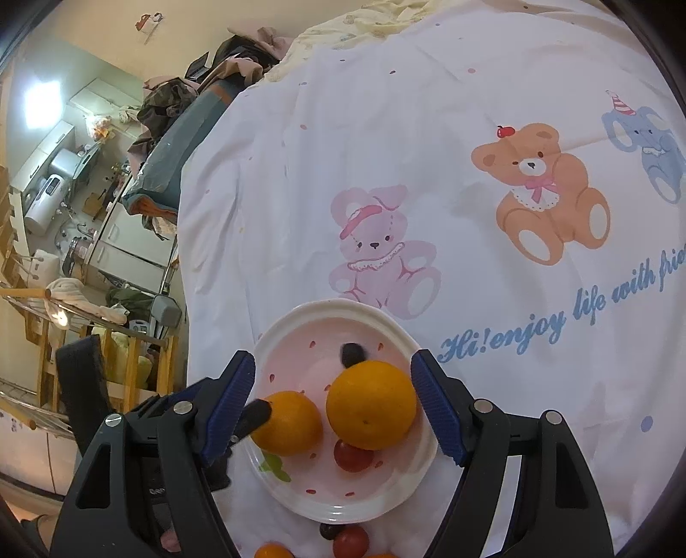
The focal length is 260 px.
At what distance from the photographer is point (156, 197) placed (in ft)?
1.288

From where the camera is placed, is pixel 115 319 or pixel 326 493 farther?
pixel 115 319

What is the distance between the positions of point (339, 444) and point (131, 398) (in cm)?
161.4

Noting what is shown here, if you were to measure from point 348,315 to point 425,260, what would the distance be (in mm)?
79

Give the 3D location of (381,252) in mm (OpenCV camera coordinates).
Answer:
(45, -31, 239)

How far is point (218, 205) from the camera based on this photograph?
0.425 metres

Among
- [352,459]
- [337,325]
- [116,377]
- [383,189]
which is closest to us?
[352,459]

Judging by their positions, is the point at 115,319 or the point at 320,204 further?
the point at 115,319

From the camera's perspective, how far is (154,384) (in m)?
1.449

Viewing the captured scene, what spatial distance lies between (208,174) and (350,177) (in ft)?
1.025

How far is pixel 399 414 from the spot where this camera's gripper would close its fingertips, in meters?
0.064

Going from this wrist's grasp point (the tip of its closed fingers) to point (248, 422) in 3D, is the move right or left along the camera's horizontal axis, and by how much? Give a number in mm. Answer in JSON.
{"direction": "left", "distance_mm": 56}

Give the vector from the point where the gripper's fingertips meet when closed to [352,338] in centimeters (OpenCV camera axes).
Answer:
(1.6, 0.8, 9.4)

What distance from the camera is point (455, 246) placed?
0.636 feet

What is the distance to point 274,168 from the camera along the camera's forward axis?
0.394m

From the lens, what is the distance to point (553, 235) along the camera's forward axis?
14.1 centimetres

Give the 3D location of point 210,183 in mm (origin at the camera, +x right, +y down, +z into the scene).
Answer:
(-231, -194, 437)

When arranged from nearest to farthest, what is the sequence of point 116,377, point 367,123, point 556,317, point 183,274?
point 556,317, point 367,123, point 183,274, point 116,377

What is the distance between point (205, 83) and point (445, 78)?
753 millimetres

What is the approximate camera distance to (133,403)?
1115 mm

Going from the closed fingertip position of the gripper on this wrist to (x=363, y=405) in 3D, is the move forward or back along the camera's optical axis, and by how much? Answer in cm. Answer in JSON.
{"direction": "forward", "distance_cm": 2.3}

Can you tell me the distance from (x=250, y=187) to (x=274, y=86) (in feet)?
1.119

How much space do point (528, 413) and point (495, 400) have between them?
1.07 inches

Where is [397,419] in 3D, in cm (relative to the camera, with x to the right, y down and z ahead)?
(4.1, 8.4, 14.9)

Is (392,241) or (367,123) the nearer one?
(392,241)

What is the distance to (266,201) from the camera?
1.219 ft

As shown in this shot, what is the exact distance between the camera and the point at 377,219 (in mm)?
253
